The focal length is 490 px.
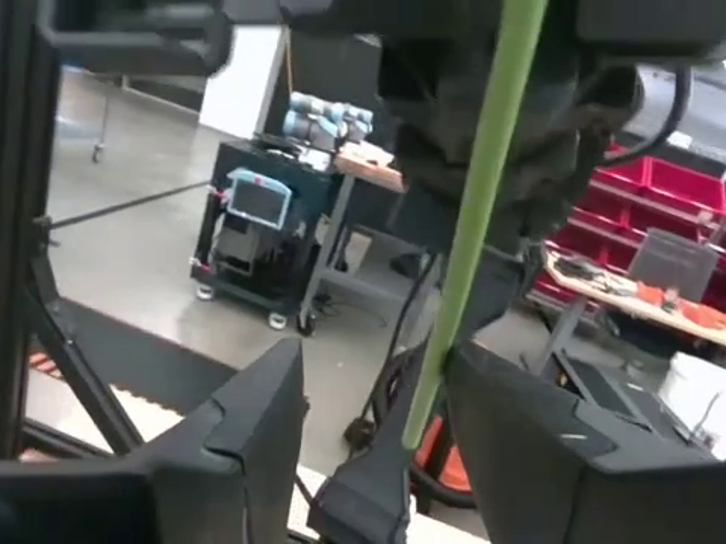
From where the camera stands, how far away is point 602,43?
7.9 cm

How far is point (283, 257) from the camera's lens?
9.547ft

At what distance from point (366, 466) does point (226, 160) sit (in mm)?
2224

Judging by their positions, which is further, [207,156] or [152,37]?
[207,156]

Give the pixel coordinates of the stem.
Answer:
[469, 227]

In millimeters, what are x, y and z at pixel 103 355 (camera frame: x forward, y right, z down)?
(1951, -1081, 350)

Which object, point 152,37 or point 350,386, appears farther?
point 350,386

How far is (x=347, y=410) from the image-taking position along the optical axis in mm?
2207

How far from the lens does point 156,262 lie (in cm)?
284.8

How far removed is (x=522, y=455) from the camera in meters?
0.073

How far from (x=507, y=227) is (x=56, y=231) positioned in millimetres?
3174

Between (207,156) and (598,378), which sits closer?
(598,378)

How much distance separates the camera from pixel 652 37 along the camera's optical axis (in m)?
0.074

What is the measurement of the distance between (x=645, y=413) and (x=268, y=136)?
221.5 cm

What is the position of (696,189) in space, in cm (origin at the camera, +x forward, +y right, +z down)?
(389.6, 253.3, -62.8)

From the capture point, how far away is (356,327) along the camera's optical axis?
9.767 feet

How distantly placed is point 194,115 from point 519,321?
12.029 ft

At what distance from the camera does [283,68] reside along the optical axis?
4540mm
